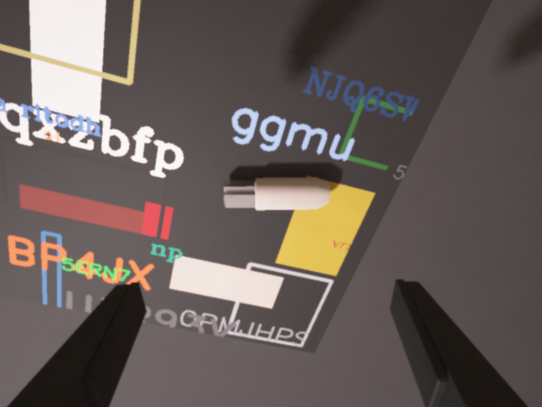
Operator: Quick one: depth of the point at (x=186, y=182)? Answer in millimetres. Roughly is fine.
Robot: Approx. 183 mm.
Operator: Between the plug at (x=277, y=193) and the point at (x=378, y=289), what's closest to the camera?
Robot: The plug at (x=277, y=193).
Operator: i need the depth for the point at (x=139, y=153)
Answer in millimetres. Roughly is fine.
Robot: Approx. 175 mm.
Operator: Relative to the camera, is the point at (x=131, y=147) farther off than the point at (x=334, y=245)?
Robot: No.
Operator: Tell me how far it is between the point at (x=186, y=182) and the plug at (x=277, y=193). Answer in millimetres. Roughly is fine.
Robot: Approx. 47 mm.
